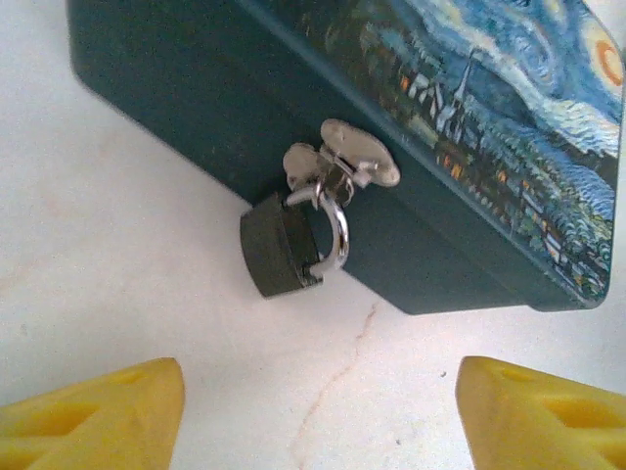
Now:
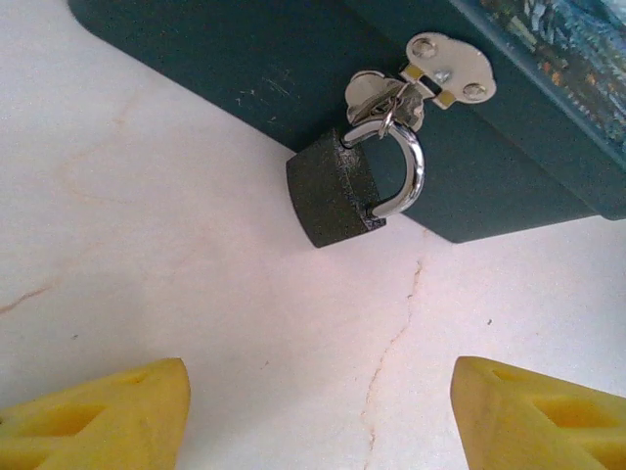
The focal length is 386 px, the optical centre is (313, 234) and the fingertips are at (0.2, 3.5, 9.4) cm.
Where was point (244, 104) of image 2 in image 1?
[207, 158]
